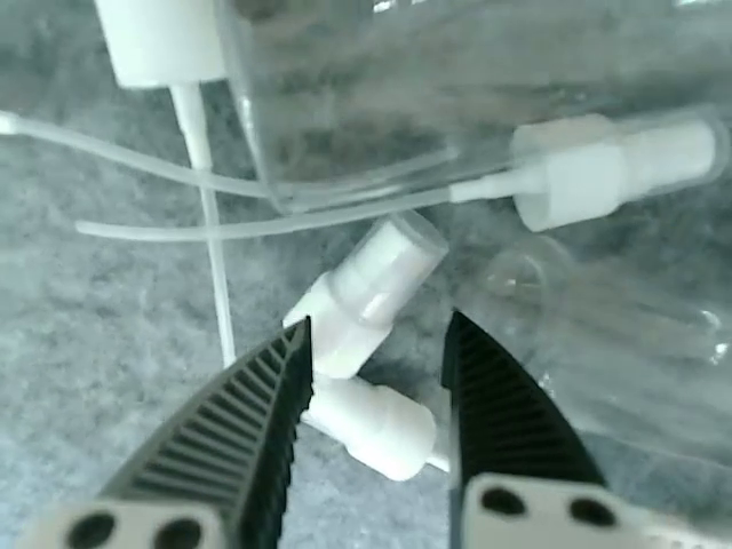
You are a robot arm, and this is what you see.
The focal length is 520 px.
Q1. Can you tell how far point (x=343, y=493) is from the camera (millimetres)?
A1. 187 millimetres.

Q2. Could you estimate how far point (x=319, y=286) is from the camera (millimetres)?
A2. 129 millimetres.

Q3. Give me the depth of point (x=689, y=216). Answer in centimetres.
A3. 13.3 centimetres.

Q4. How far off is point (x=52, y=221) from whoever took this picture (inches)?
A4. 4.8 inches.

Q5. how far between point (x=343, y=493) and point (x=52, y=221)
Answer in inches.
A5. 5.1 inches.

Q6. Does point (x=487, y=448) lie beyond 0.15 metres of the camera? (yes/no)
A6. No.

